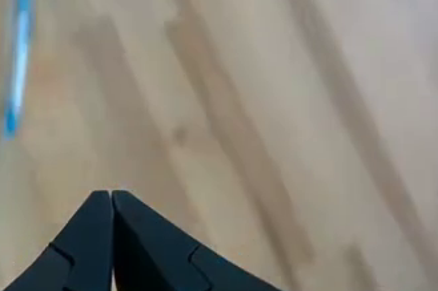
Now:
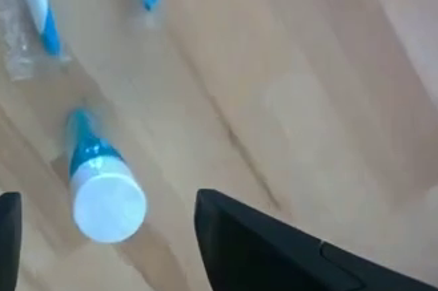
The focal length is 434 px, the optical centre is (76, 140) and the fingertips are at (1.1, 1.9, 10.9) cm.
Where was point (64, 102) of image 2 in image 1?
out of view
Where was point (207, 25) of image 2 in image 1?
[50, 158]
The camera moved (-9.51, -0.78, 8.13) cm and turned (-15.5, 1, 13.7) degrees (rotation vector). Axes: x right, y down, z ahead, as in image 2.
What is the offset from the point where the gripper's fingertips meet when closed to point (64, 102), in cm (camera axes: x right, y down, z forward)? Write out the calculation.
Same point in image 1: out of view, so can't triangulate
Depth: about 22.4 cm
Right of the camera = (x - centre x) * depth / focal length = (64 - 76) * 22.4 / 434 = -0.6 cm
Down from the camera = (y - centre y) * depth / focal length = (102 - 140) * 22.4 / 434 = -2.0 cm
From the fingertips = (right, down, depth) - fingertips = (-0.6, -2.0, 22.4) - (1.1, 1.9, 10.9) = (-1.7, -3.9, 11.5) cm
Between the fingers? no
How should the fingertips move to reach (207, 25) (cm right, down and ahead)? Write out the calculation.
Same point in image 1: (50, 158)
Lens distortion: small
With the camera's turn undone = (50, 158) rotated by (15.5, -1, -13.7) degrees = (33, 47)
Disparity in x = 33 - 207 = -174 px
Pixels from centre = 33 - 76 = -43 px
Depth = (focal length * move right - pixels from centre * move ahead) / disparity = (434 * (-9.51) - (-43) * 8.13) / (-174) = (-4127.34 - (-349.59)) / (-174) = -3777.75 / (-174) = 21.7 cm
Right of the camera = (x - centre x) * depth / focal length = (207 - 76) * 21.7 / 434 = 6.5 cm
Down from the camera = (y - centre y) * depth / focal length = (25 - 140) * 21.7 / 434 = -5.8 cm
From the fingertips = (right, down, depth) - fingertips = (6.5, -5.8, 21.7) - (1.1, 1.9, 10.9) = (5.4, -7.7, 10.8) cm
Between the fingers? no
